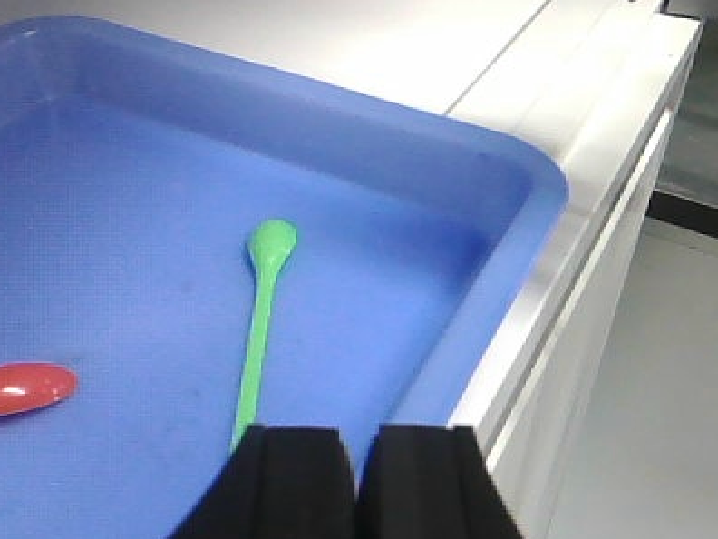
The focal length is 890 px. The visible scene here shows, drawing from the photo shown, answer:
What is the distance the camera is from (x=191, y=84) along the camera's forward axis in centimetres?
37.7

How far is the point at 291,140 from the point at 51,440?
0.158m

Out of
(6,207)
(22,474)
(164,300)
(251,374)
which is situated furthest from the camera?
(6,207)

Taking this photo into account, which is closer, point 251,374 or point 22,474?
point 22,474

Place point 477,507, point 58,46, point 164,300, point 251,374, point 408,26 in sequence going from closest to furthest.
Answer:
1. point 477,507
2. point 251,374
3. point 164,300
4. point 58,46
5. point 408,26

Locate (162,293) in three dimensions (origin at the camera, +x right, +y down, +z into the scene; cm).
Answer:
(-6.9, 0.8, 31.2)

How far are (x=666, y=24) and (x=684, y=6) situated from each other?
0.020 meters

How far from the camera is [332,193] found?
14.11 inches

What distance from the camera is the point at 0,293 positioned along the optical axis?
31.1cm

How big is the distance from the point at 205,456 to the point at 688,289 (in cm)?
118.1

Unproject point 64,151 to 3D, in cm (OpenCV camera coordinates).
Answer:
(-12.3, -4.9, 37.6)

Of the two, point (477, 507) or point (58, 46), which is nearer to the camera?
point (477, 507)

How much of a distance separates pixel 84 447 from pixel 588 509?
86.2 cm

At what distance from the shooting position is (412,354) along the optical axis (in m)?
0.294

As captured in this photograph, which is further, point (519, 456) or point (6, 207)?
point (519, 456)

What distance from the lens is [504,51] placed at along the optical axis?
1.565 feet

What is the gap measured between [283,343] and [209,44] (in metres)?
0.226

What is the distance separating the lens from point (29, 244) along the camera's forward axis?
33.1 centimetres

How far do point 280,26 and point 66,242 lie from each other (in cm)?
20.6

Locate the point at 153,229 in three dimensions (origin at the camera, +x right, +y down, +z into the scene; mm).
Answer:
(-78, -15, 339)

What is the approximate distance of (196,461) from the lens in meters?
0.258

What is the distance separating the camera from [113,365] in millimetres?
286

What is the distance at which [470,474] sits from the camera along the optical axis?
105 mm
